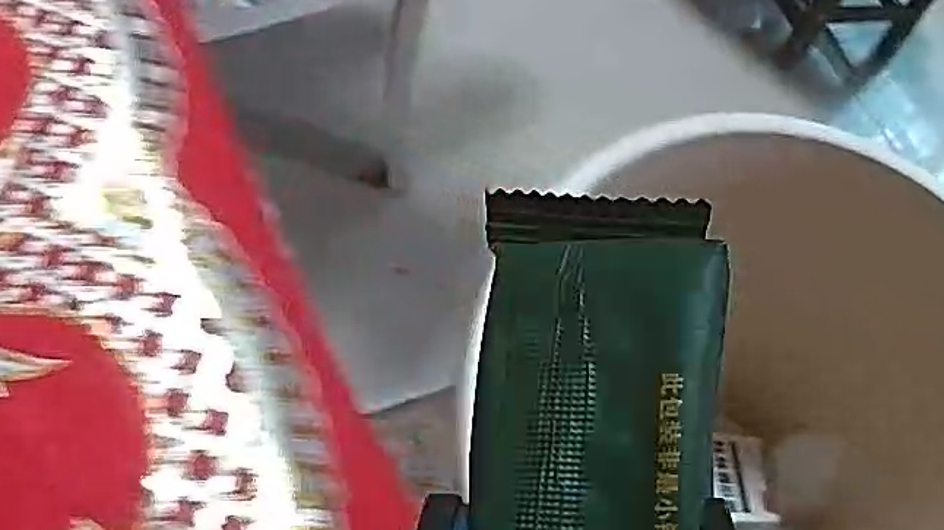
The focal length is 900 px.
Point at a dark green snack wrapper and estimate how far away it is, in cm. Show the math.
Position in the image: (604, 310)
Edge pixels: (471, 468), (708, 484)
Span in the image = sqrt((708 - 471)^2 + (484 - 468)^2) = 238 px
Actual span: about 2.9 cm
Distance = focal length * actual span / span in the image = 900 * 2.9 / 238 = 11.0 cm
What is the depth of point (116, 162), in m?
0.20
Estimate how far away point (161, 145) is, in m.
0.21
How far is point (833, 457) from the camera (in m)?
0.47
